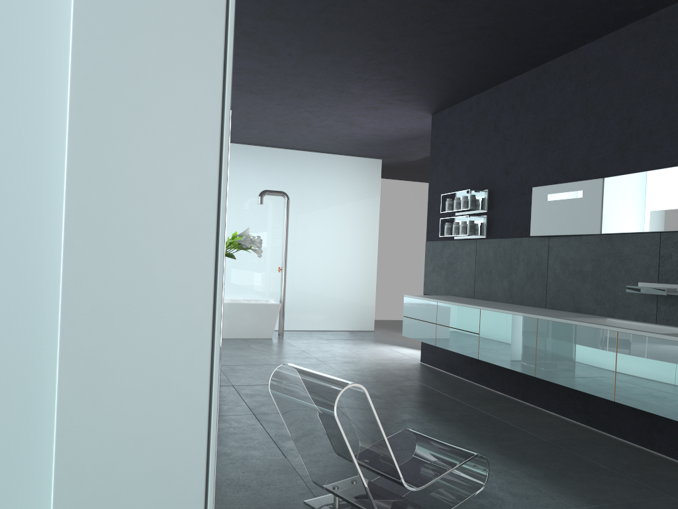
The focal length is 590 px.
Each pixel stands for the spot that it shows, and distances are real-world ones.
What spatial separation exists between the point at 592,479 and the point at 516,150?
3.98m

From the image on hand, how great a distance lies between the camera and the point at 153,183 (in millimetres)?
1511

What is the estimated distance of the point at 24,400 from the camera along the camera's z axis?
3.29 ft

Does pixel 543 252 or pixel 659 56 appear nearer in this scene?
pixel 659 56

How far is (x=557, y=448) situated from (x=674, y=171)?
249 cm

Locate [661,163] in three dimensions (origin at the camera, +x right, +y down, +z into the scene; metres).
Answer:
(2.75, -0.89, 5.01)

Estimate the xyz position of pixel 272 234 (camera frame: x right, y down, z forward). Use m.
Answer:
(-1.37, -0.67, 12.12)

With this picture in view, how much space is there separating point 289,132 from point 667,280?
7297 millimetres

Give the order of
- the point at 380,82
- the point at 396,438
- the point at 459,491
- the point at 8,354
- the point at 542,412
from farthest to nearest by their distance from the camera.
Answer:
the point at 380,82
the point at 542,412
the point at 396,438
the point at 459,491
the point at 8,354

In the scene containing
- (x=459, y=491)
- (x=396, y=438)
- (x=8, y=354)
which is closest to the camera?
(x=8, y=354)

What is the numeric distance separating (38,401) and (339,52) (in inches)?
233

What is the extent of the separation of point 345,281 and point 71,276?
11239 mm

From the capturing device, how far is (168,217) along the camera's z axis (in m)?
1.52

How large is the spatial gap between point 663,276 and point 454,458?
8.70ft

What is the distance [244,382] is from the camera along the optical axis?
275 inches

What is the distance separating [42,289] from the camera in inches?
45.3

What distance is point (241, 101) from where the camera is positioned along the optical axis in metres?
8.68

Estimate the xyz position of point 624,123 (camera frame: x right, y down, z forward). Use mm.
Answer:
(2631, -1322, 5406)

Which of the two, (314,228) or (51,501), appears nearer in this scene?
(51,501)

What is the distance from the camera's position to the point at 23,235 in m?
0.93

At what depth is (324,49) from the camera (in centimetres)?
638

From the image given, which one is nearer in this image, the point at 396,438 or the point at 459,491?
the point at 459,491

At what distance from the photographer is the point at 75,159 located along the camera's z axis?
1.45m
